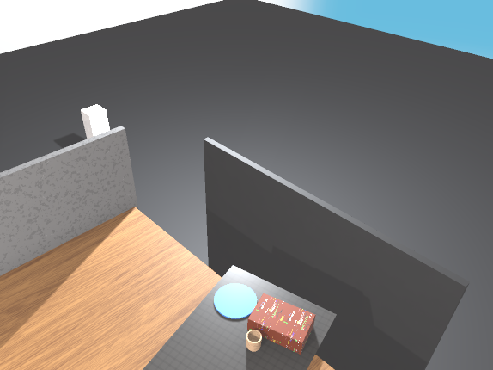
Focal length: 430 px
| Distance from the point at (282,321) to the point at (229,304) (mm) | 138 |
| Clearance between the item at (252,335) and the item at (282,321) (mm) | 10 |
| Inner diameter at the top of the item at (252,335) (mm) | 27 |
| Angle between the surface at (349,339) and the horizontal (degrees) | 90 |
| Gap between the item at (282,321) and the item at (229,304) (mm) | 9 |
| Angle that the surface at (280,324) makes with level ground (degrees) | 0 |
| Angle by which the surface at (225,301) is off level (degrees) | 0 |
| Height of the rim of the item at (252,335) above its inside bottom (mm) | 29 |
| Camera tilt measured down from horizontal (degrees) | 36 |
